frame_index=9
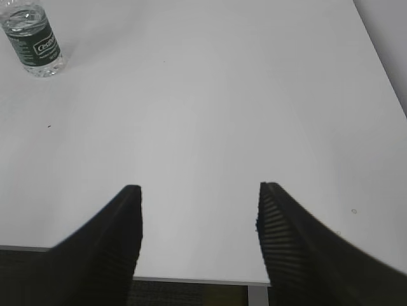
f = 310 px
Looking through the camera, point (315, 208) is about 15.3 inches away.
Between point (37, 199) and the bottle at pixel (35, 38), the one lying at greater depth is the bottle at pixel (35, 38).
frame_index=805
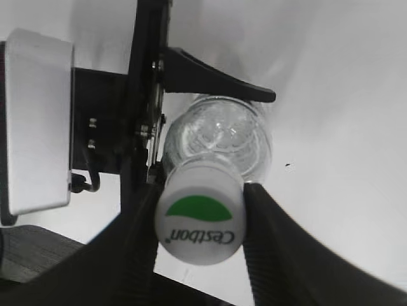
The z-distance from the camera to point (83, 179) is 9.8 inches.
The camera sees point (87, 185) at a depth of 9.4 inches.
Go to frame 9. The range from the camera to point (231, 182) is 16.0 inches.
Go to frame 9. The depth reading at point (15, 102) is 18.9 inches.
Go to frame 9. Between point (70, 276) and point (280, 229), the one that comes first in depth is point (70, 276).
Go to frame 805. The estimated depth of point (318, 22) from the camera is 9.4 inches.
